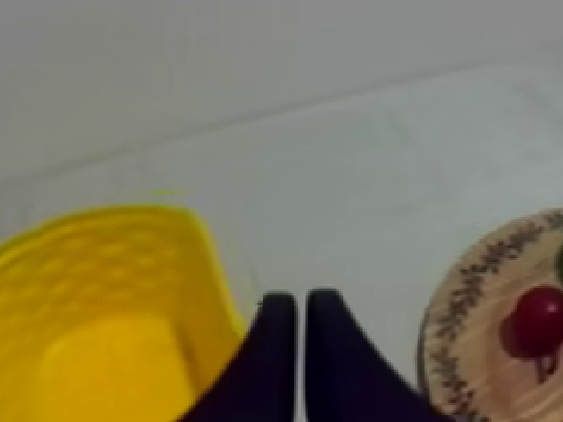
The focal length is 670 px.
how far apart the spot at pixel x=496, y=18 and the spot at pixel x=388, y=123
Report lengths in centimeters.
20.9 centimeters
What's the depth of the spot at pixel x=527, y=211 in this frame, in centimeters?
62.0 centimeters
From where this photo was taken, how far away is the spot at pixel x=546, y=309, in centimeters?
47.6 centimeters
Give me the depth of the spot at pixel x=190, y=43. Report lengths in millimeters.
672 millimeters
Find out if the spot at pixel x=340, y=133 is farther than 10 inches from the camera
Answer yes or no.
Yes
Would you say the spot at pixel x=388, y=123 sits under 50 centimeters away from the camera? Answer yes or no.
No
